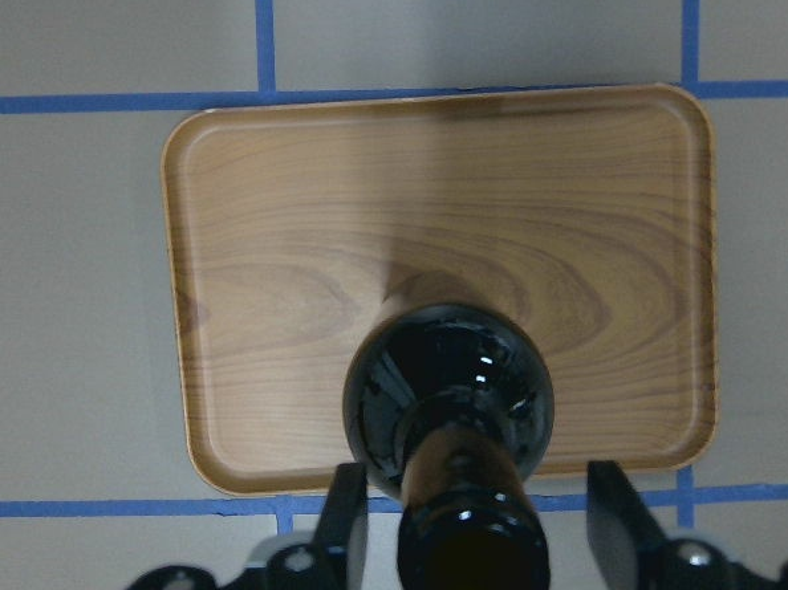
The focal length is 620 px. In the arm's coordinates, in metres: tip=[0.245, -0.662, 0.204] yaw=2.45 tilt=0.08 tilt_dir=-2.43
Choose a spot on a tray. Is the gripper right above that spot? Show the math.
Tray: pixel (564, 202)
Going straight down, the gripper lands at: (475, 494)
Gap right in the image ≈ 0.069 m
Gap up in the image ≈ 0.091 m
Image right, in the arm's axes = (cos(yaw), sin(yaw)) = (cos(2.45), sin(2.45)) = (-0.770, 0.638)
Image up, in the arm's axes = (-sin(yaw), cos(yaw)) = (-0.638, -0.770)
Move = gap right · image right + gap up · image up = 0.069 · (-0.770, 0.638) + 0.091 · (-0.638, -0.770) = (-0.111, -0.026) m
New position = tip + move = (0.245, -0.662) + (-0.111, -0.026) = (0.134, -0.688) m
Length of the move = √((-0.111)² + (-0.026)²) = 0.114 m
Lined up (within 0.02 m)? 0.114 ≥ 0.02, so no
